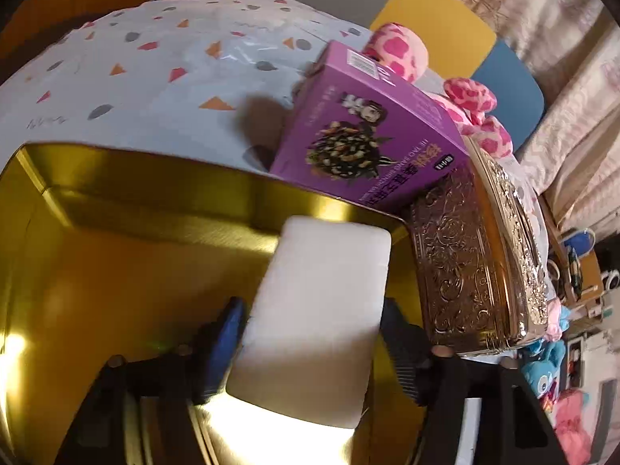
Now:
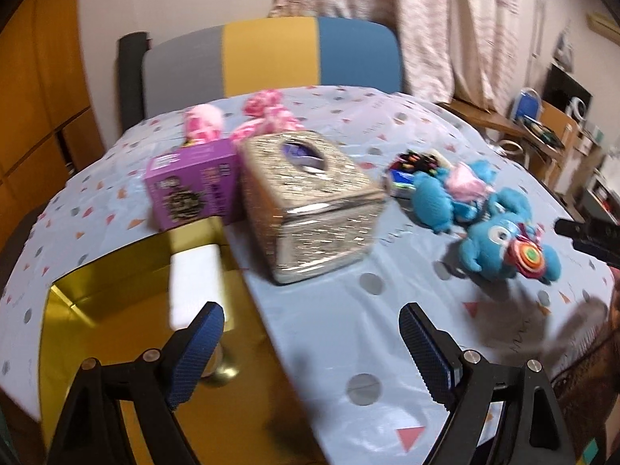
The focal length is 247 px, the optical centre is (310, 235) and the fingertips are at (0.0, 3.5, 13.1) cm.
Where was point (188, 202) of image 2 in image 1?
[356, 156]
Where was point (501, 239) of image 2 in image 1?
[542, 389]
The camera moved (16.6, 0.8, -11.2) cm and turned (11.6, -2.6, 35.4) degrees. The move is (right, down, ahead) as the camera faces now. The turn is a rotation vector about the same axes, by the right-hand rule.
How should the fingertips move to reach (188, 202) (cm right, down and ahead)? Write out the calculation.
Match in image 1: (356, 156)
Lens distortion: too large to triangulate
Depth ≈ 27.9 cm
Right of the camera ≈ -15.3 cm
Down from the camera ≈ -4.1 cm
Offset = (right, down, depth) − fingertips = (-15.3, -4.1, 27.9) − (0.0, 3.5, 13.1) = (-15.3, -7.6, 14.8) cm
Would the fingertips close on that exact spot? no
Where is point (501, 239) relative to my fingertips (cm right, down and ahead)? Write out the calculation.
Match in image 1: (542, 389)
Lens distortion: too large to triangulate
Depth ≈ 24.2 cm
Right of the camera ≈ 24.1 cm
Down from the camera ≈ 0.5 cm
Offset = (right, down, depth) − fingertips = (24.1, 0.5, 24.2) − (0.0, 3.5, 13.1) = (24.1, -3.0, 11.1) cm
Would the fingertips close on that exact spot? no
